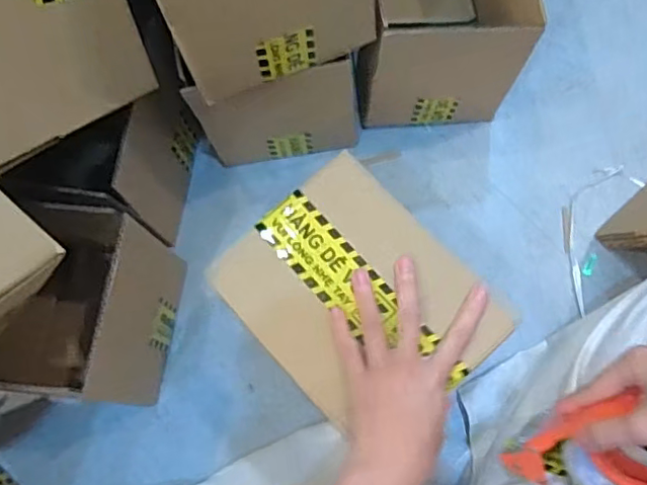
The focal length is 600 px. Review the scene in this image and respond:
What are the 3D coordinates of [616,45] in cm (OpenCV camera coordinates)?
(35.4, -23.7, 68.8)

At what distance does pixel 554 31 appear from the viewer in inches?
27.24

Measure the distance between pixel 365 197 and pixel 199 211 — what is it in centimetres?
25.4

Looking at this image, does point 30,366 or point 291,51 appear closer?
point 291,51

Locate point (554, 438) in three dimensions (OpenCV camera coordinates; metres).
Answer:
(0.171, 0.145, 0.416)

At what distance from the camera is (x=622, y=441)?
35.1 cm

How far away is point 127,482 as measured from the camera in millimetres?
609

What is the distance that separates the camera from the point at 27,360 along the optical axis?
0.621m

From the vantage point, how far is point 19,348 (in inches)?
24.29

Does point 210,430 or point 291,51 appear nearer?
point 291,51

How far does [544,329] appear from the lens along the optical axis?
0.608 m

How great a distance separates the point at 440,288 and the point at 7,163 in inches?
11.87

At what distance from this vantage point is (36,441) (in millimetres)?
626

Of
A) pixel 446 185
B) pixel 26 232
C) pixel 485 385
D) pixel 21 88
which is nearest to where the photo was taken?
pixel 26 232

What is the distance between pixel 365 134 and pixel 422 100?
0.084m

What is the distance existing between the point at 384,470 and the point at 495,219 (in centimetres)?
35.4

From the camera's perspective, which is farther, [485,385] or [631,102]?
[631,102]

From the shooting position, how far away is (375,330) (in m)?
0.442

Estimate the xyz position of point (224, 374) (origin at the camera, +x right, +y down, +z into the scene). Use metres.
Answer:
(-0.098, 0.136, 0.625)

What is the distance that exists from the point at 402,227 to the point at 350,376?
0.121m

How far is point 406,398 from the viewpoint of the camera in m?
0.406

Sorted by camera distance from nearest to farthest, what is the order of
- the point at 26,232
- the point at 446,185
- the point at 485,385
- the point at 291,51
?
the point at 26,232
the point at 291,51
the point at 485,385
the point at 446,185

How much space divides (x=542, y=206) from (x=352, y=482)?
15.82 inches
